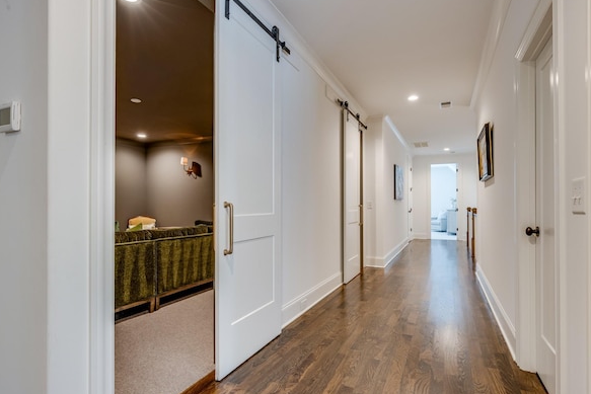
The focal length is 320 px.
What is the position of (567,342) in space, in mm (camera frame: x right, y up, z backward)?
(1014, -545, -1181)

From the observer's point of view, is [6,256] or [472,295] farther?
[472,295]

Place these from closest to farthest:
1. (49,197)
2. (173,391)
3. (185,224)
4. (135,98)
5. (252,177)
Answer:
(49,197)
(173,391)
(252,177)
(135,98)
(185,224)

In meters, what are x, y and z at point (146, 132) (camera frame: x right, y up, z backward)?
(-3.13, 1.36, -6.87)

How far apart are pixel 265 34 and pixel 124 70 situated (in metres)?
2.10

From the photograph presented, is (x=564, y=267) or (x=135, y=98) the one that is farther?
(x=135, y=98)

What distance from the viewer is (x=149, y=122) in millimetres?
6012

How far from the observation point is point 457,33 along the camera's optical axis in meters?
2.86

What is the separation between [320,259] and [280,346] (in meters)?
1.31

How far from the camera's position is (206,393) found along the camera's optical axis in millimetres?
1756

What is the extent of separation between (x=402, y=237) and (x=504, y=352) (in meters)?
5.66

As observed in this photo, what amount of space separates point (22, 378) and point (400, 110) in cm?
526

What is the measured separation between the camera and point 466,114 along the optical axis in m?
5.46

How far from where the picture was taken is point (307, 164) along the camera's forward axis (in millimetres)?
3210

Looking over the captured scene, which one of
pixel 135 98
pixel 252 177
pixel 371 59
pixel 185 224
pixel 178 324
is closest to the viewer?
pixel 252 177

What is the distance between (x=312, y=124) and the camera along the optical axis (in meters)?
3.32

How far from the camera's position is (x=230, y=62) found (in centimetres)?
201

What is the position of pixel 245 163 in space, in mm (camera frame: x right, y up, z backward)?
(-328, 222, -2152)

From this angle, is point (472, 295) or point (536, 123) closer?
point (536, 123)

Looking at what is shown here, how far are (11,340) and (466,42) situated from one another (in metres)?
3.80

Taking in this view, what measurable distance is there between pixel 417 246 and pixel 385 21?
20.8 feet

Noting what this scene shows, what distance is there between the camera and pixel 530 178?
76.5 inches

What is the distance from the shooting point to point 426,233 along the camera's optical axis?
9.81 metres
